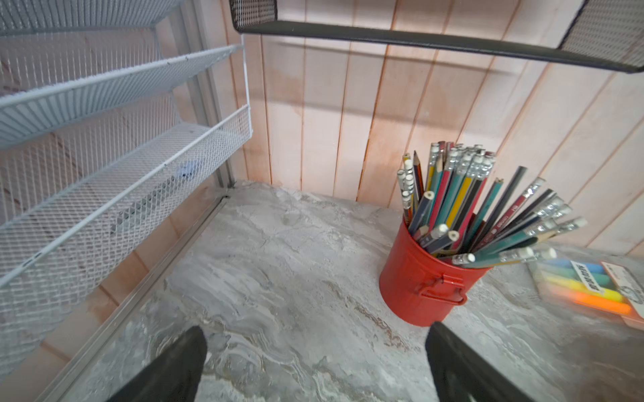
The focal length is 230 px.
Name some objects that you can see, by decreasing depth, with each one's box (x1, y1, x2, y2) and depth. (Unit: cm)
pencil: [473, 166, 527, 250], 23.4 cm
pencil: [463, 178, 503, 252], 22.6 cm
pencil: [402, 191, 413, 226], 21.7 cm
pencil: [422, 155, 443, 225], 21.5 cm
pencil: [424, 143, 439, 190], 20.8 cm
pencil: [436, 153, 473, 224], 20.2 cm
pencil: [428, 150, 459, 227], 20.0 cm
pencil: [445, 155, 483, 227], 19.4 cm
pencil: [408, 191, 435, 234], 17.2 cm
pencil: [418, 224, 449, 249], 16.4 cm
pencil: [424, 230, 459, 254], 16.1 cm

